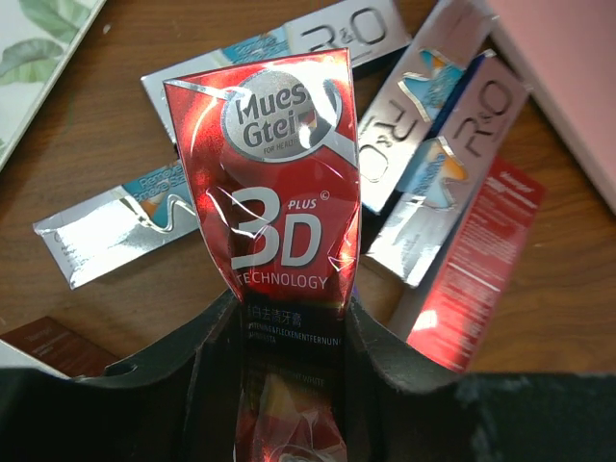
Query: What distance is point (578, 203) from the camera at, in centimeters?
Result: approx. 35.4 centimeters
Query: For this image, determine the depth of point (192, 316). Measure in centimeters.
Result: approx. 27.8 centimeters
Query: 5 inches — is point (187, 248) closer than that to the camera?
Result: no
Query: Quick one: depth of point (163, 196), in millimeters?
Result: approx. 237 millimeters
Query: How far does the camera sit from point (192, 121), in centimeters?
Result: approx. 12.1 centimeters
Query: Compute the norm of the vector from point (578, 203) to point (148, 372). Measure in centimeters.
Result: approx. 40.5 centimeters
